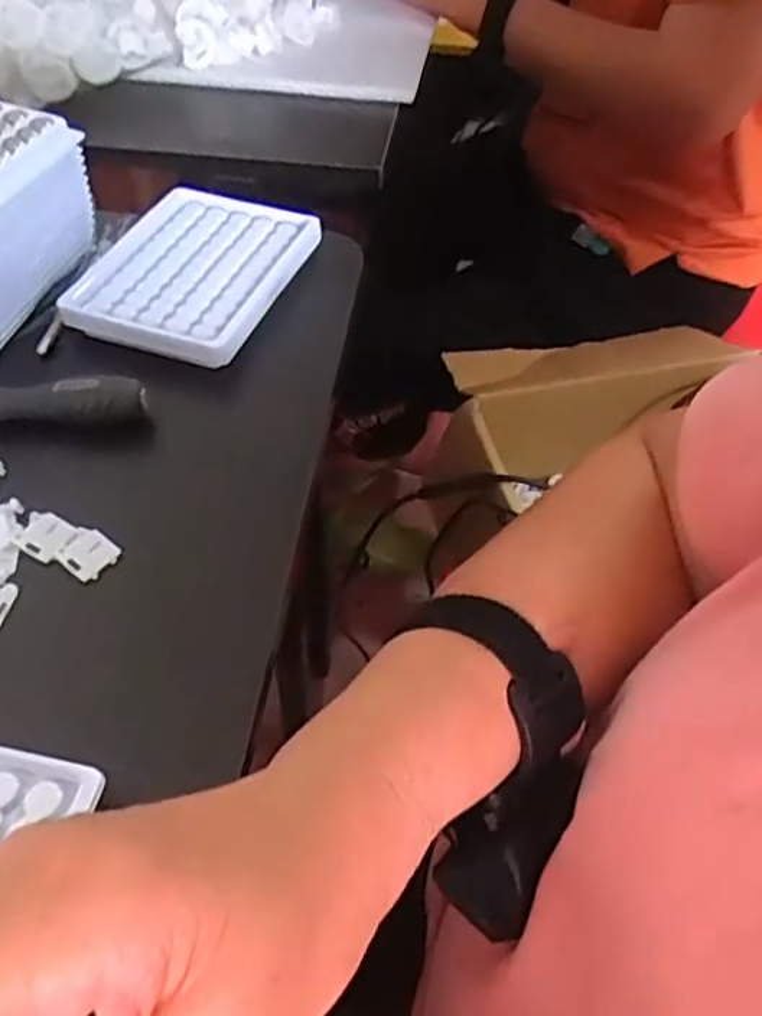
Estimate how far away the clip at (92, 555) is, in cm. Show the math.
Edges: (105, 535), (71, 575)
True span ≈ 2.2 cm
Apparent span = sqrt((105 - 71)^2 + (575 - 535)^2) = 52 px
Focal length ≈ 810 px
Distance = focal length * true span / apparent span = 810 * 2.2 / 52 = 34.3 cm
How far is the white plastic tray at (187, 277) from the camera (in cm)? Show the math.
Edges: (58, 314), (320, 224)
True span ≈ 15.5 cm
Apparent span = sqrt((320 - 58)^2 + (314 - 224)^2) = 277 px
Distance = focal length * true span / apparent span = 810 * 15.5 / 277 = 45.3 cm
